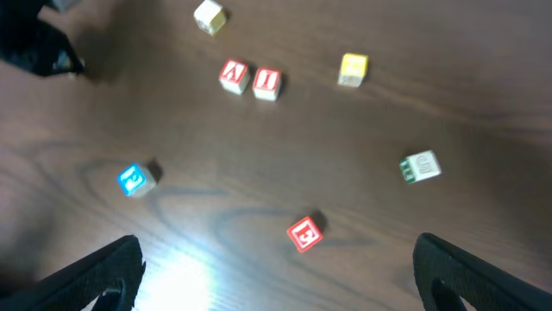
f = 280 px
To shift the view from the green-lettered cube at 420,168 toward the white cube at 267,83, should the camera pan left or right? left
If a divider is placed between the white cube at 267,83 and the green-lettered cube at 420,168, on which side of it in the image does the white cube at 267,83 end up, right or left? left
